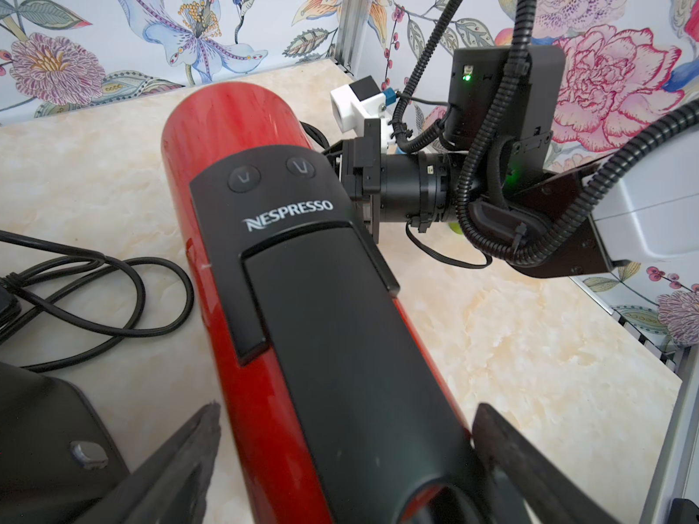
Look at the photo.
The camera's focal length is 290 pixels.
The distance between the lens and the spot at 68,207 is 30.1 centimeters.
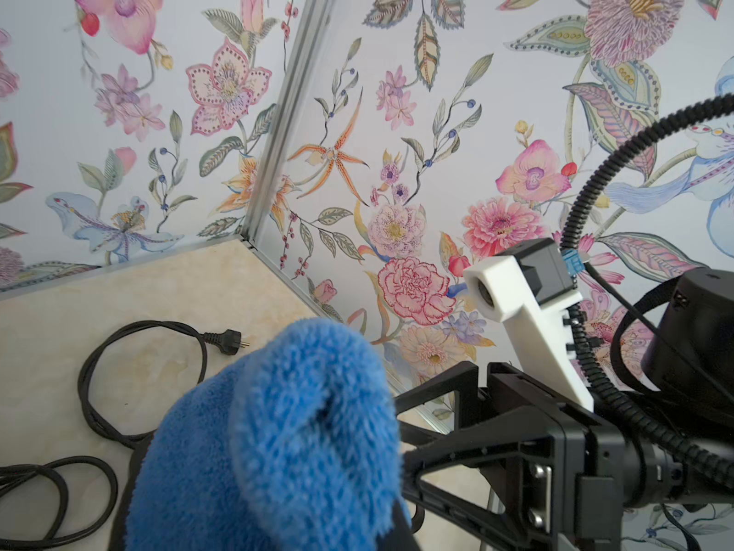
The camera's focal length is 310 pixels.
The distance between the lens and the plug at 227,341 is 48.0 centimeters.
